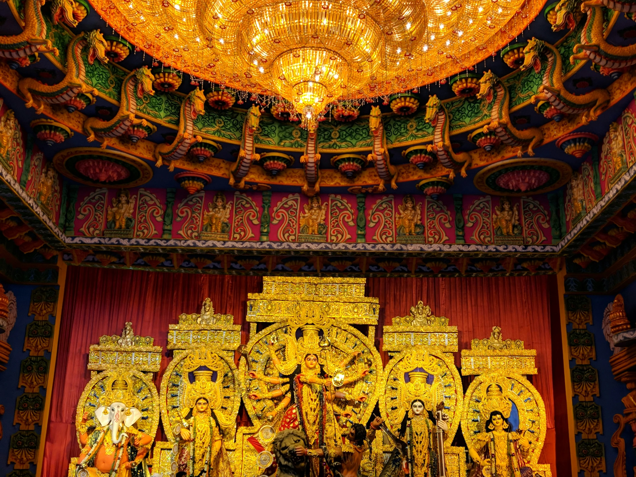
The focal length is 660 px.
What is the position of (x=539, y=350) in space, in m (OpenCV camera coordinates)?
(3.55, 1.79, 10.60)

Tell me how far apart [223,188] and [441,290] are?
4.02 meters

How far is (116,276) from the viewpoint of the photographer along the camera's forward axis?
11.0 meters

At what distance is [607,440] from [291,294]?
17.2 feet

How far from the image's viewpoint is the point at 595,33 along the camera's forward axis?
7.13 metres

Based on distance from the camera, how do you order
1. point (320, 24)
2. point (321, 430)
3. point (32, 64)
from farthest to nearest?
1. point (321, 430)
2. point (32, 64)
3. point (320, 24)

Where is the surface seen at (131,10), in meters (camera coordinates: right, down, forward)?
(-2.26, -2.76, 8.02)

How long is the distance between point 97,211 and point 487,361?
669 centimetres

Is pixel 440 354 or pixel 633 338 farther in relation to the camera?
pixel 440 354

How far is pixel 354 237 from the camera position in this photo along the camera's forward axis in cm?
1081

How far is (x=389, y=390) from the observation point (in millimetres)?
10523

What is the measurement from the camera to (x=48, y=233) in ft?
32.2

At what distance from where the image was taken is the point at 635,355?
357 inches

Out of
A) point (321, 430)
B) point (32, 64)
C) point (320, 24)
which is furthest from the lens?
point (321, 430)

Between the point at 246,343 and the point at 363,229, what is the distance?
2.69 metres

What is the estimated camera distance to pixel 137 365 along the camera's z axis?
34.6 ft

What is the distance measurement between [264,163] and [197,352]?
3.22 meters

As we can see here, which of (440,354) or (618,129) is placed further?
(440,354)

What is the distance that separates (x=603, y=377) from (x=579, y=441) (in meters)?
1.04

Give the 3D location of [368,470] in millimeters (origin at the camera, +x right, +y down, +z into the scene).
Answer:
(762, 3500, 10000)

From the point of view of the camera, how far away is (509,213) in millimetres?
10750

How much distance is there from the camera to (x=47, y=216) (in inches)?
379
